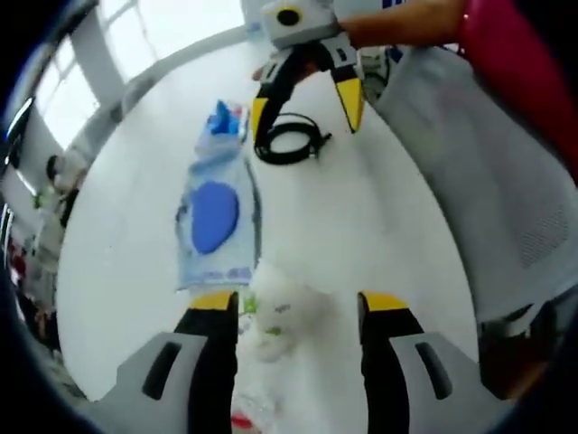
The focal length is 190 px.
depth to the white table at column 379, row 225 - 0.217 m.
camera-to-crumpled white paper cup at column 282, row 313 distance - 0.129 m.
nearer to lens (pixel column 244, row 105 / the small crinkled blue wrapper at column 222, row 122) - The small crinkled blue wrapper at column 222, row 122.
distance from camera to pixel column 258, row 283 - 0.142 m.
